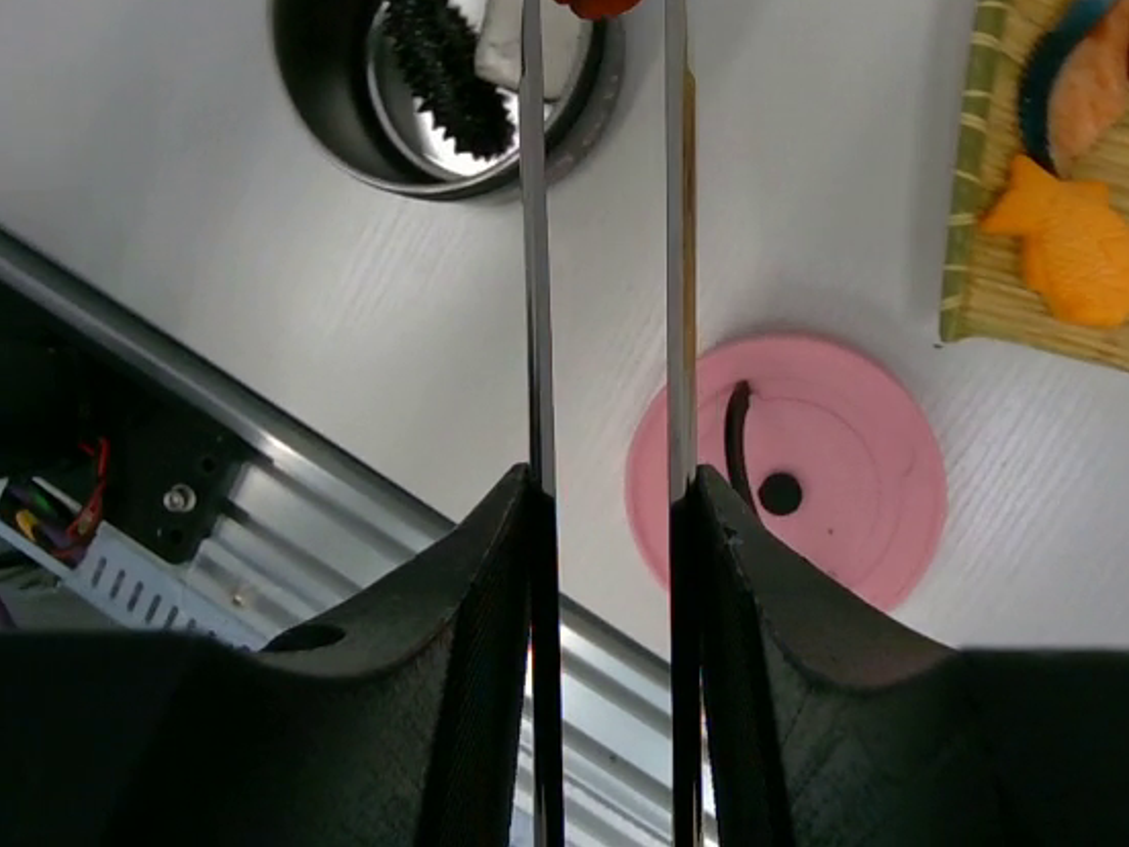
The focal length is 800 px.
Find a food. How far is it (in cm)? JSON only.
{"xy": [1087, 260], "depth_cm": 25.7}
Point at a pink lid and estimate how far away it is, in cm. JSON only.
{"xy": [841, 449], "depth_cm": 30.4}
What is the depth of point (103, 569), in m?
0.39
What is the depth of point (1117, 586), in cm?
30.6
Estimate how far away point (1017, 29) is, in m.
0.27
